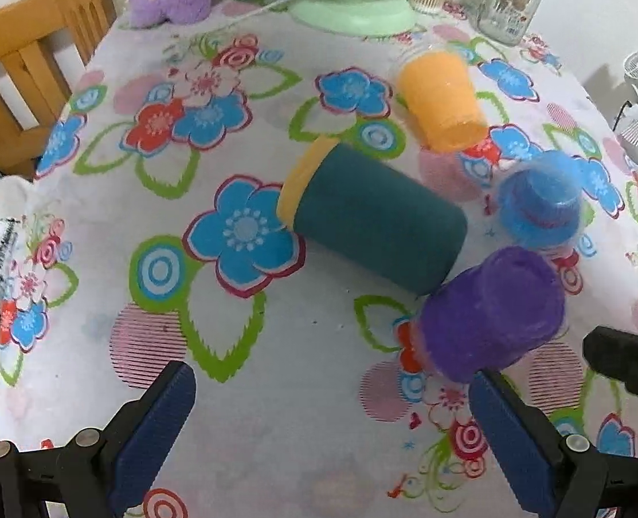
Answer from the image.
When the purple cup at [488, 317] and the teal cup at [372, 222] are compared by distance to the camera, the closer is the purple cup.
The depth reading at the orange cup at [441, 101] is 25.0 cm.
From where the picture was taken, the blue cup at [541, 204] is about 22.8 cm away.
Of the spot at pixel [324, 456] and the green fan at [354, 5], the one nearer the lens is the spot at pixel [324, 456].
